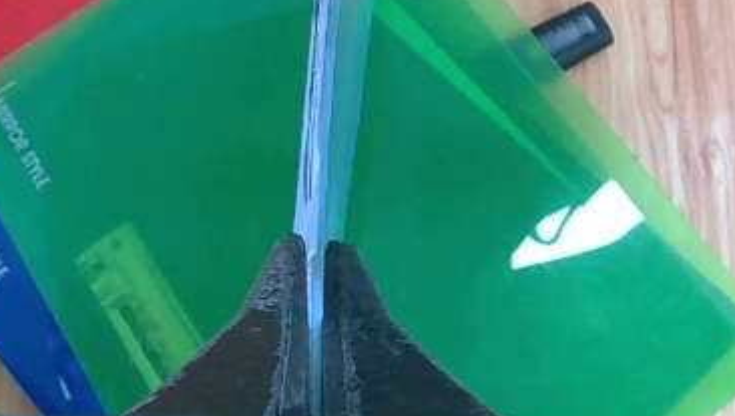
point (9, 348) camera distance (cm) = 39.4
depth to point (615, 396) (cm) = 36.4
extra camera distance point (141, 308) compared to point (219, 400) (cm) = 29.9
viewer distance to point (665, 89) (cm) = 41.0
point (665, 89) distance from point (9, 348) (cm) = 32.7
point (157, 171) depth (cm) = 39.6
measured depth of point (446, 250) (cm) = 38.0
